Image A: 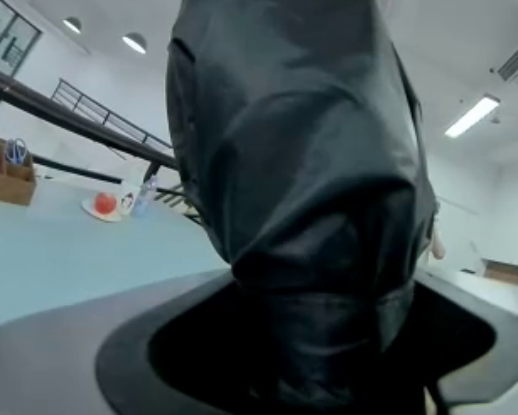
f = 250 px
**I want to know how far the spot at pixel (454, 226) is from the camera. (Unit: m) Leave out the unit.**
3.71

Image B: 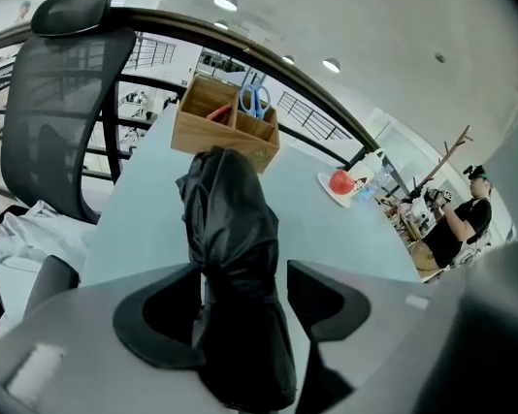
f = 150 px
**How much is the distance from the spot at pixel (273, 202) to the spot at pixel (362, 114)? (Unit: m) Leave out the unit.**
5.20

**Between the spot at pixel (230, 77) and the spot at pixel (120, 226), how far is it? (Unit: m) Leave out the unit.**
7.03

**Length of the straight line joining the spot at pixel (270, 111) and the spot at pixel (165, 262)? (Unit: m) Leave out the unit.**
0.34

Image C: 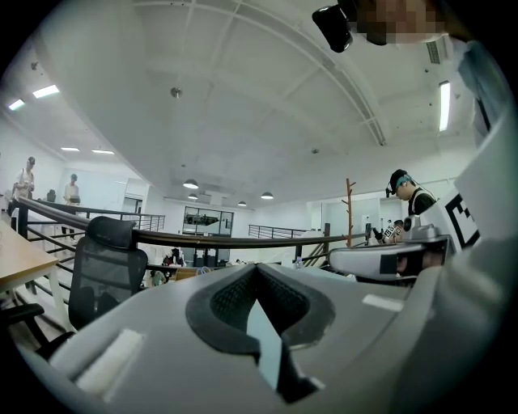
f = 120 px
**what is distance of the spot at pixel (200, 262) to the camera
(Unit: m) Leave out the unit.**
6.88

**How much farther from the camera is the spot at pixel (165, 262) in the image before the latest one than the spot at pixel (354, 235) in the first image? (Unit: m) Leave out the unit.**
0.06

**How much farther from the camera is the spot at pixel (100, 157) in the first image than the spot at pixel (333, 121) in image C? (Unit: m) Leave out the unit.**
2.44

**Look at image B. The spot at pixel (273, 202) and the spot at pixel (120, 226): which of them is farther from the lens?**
spot at pixel (273, 202)

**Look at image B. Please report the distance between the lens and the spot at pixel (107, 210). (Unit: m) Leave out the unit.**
0.12

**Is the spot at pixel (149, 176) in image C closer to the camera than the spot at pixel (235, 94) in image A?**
nope

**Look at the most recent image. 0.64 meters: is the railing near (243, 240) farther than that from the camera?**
yep

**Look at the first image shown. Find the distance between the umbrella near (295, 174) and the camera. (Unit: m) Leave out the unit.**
0.07

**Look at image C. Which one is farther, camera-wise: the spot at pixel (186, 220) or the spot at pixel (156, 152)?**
spot at pixel (186, 220)

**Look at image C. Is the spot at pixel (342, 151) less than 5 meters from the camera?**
yep

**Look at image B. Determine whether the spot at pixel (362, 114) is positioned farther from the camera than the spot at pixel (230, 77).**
nope

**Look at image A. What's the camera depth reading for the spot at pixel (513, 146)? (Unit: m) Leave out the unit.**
2.88

